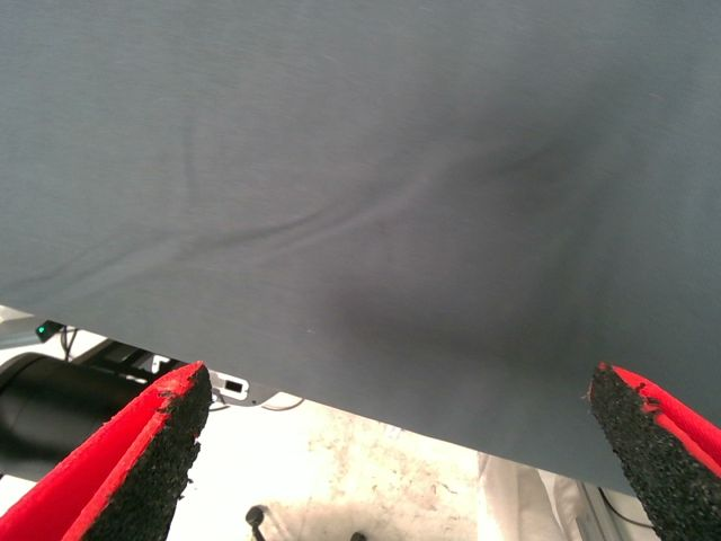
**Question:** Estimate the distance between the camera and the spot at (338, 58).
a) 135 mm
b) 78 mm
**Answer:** a

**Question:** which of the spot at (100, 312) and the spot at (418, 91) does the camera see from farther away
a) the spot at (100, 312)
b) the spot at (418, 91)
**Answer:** a

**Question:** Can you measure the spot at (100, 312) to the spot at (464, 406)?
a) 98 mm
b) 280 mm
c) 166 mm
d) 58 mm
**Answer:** c

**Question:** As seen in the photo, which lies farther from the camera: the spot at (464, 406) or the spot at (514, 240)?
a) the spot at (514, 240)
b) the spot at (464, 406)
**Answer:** b

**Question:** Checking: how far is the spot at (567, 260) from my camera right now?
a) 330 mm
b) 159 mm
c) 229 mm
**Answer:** b

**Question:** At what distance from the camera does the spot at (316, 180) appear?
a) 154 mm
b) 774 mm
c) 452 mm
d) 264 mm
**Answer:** a

